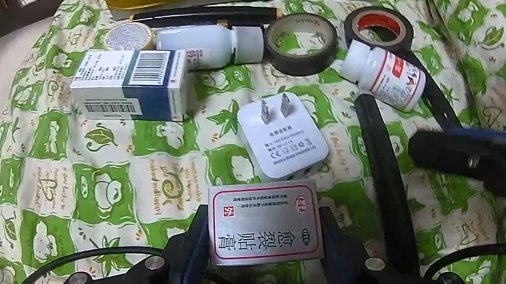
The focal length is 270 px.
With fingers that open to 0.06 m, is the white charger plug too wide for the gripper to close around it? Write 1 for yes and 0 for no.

0

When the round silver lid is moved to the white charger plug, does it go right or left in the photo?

right

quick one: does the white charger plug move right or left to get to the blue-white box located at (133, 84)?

left

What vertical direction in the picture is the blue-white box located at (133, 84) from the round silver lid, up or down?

down

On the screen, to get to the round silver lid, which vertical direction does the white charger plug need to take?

up

